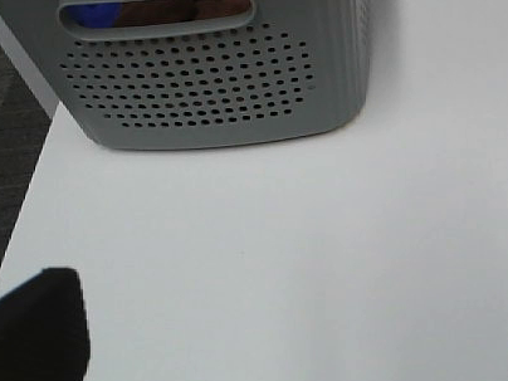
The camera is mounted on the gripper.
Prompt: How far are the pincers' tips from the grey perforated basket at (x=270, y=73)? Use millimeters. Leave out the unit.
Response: 311

